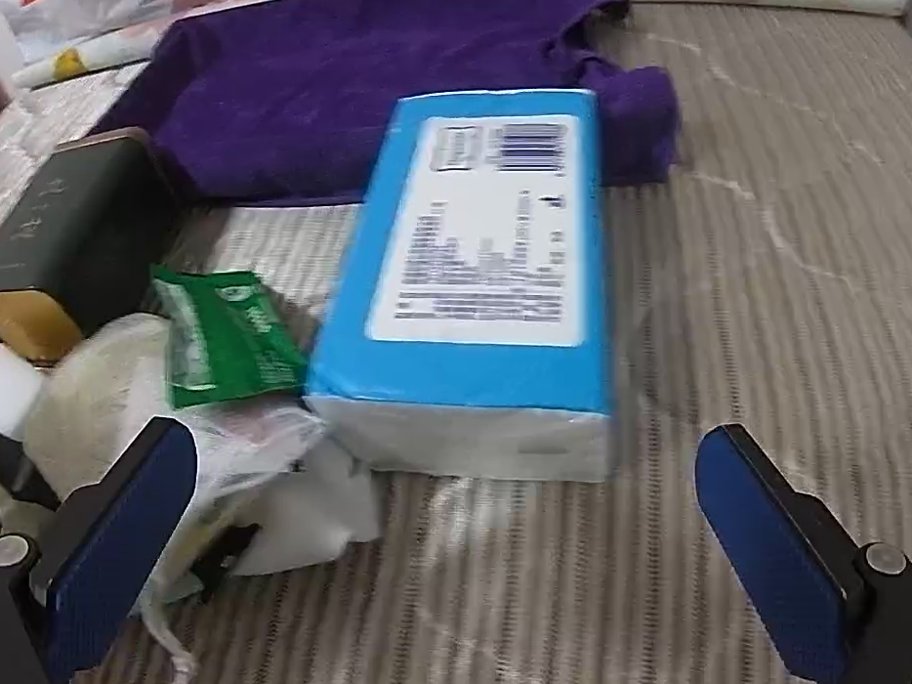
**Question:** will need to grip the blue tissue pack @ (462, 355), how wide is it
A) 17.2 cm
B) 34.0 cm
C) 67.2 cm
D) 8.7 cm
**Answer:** D) 8.7 cm

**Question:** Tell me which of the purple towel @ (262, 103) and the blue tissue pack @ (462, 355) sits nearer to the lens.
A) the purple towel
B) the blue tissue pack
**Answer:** B) the blue tissue pack

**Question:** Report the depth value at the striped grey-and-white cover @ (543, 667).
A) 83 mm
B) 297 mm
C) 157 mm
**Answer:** C) 157 mm

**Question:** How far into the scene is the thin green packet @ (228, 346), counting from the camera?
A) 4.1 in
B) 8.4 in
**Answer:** B) 8.4 in

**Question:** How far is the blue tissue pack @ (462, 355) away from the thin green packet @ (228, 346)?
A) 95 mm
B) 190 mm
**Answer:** A) 95 mm

